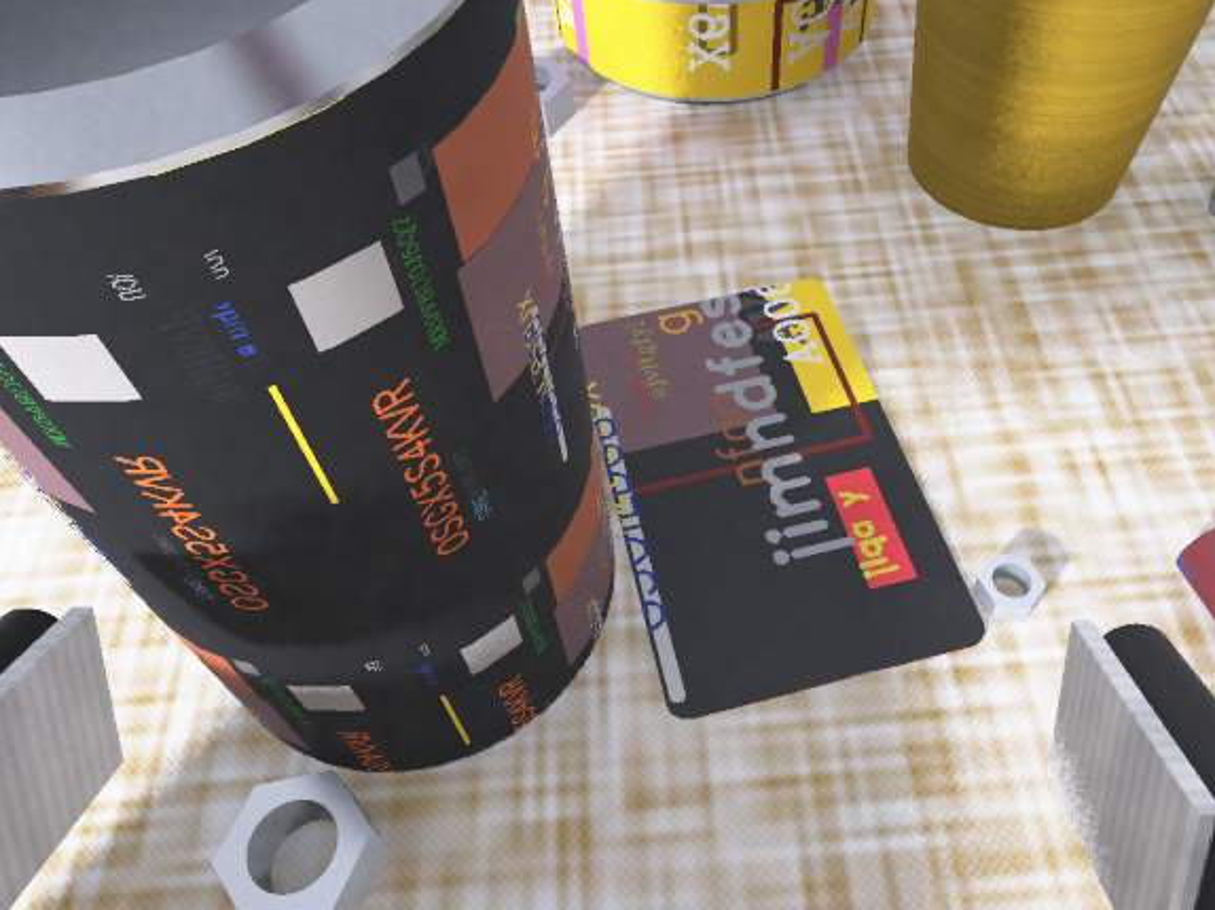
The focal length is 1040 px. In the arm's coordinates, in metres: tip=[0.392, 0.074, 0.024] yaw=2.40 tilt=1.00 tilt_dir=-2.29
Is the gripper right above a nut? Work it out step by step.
Nut: at (278, 824)
Spot straight below the gripper: (630, 862)
Error right in the image ≈ -0.051 m
Error up in the image ≈ 0.004 m
Image right, in the arm's axes = (cos(yaw), sin(yaw)) = (cos(2.40), sin(2.40)) = (-0.737, 0.675)
Image up, in the arm's axes = (-sin(yaw), cos(yaw)) = (-0.675, -0.737)
Move = error right · image right + error up · image up = -0.051 · (-0.737, 0.675) + 0.004 · (-0.675, -0.737) = (0.035, -0.037) m
Goal = tip + move = (0.392, 0.074) + (0.035, -0.037) = (0.427, 0.037) m
Length of the move = √(0.035² + (-0.037)²) = 0.051 m
Lined up (within 0.02 m)? 0.051 ≥ 0.02, so no
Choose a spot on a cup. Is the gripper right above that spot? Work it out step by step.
Cup: at (1055, 41)
Spot straight below the gripper: (630, 862)
Error right in the image ≈ 0.076 m
Error up in the image ≈ 0.128 m
Image right, in the arm's axes = (cos(yaw), sin(yaw)) = (cos(2.40), sin(2.40)) = (-0.737, 0.675)
Image up, in the arm's axes = (-sin(yaw), cos(yaw)) = (-0.675, -0.737)
Move = error right · image right + error up · image up = 0.076 · (-0.737, 0.675) + 0.128 · (-0.675, -0.737) = (-0.142, -0.043) m
Goal = tip + move = (0.392, 0.074) + (-0.142, -0.043) = (0.250, 0.031) m
Length of the move = √((-0.142)² + (-0.043)²) = 0.148 m
Lined up (within 0.02 m)? 0.148 ≥ 0.02, so no
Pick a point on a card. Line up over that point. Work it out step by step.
Card: at (767, 500)
Spot straight below the gripper: (630, 862)
Error right in the image ≈ 0.023 m
Error up in the image ≈ 0.061 m
Image right, in the arm's axes = (cos(yaw), sin(yaw)) = (cos(2.40), sin(2.40)) = (-0.737, 0.675)
Image up, in the arm's axes = (-sin(yaw), cos(yaw)) = (-0.675, -0.737)
Move = error right · image right + error up · image up = 0.023 · (-0.737, 0.675) + 0.061 · (-0.675, -0.737) = (-0.058, -0.029) m
Goal = tip + move = (0.392, 0.074) + (-0.058, -0.029) = (0.334, 0.045) m
Length of the move = √((-0.058)² + (-0.029)²) = 0.065 m
Lined up before the move (within 0.02 m)? 0.065 ≥ 0.02, so no
